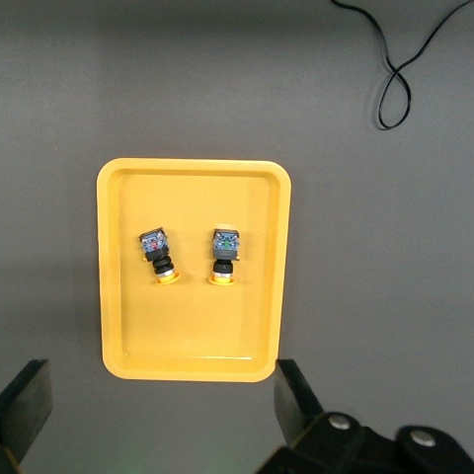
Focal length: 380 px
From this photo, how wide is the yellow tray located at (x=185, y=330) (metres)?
Around 0.262 m, I'd say.

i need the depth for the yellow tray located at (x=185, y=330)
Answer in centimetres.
Its depth is about 59.4 cm.

